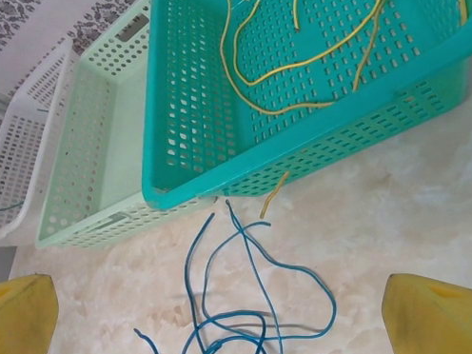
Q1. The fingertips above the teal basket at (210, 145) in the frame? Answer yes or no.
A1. no

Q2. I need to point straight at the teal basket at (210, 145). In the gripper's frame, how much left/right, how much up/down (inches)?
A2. 0.3 to the left; 3.2 down

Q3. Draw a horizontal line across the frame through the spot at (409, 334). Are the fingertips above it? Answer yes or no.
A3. yes

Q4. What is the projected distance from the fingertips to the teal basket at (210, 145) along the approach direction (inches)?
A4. 10.3

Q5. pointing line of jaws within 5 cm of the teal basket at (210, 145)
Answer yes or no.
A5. no

